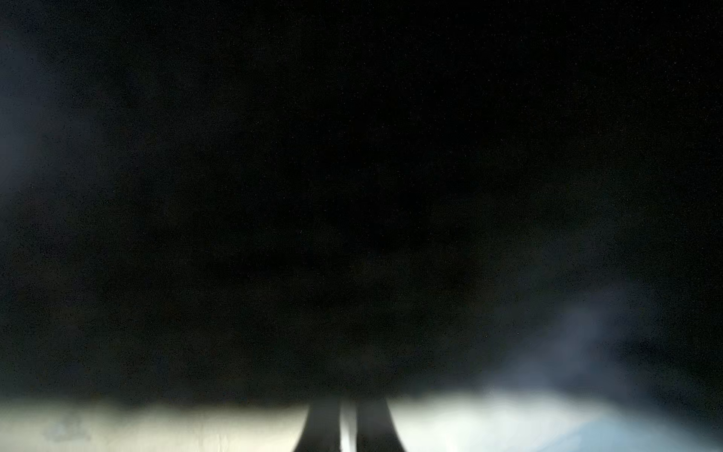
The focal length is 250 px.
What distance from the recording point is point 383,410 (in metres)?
0.17

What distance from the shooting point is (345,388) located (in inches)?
6.06

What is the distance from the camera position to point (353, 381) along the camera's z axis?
15.4 cm

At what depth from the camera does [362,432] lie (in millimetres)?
62

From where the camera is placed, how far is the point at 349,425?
0.530 ft
